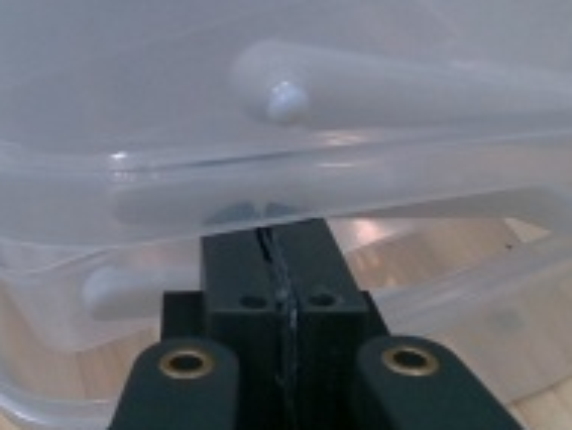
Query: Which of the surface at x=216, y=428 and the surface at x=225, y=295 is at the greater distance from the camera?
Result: surface at x=225, y=295
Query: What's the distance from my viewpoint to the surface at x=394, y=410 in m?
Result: 0.06
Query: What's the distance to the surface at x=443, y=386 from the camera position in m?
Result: 0.07
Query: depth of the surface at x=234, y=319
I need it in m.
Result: 0.08
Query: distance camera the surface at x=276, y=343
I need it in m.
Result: 0.08
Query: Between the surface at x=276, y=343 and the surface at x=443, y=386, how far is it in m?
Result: 0.02
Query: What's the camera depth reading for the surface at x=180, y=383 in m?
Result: 0.07
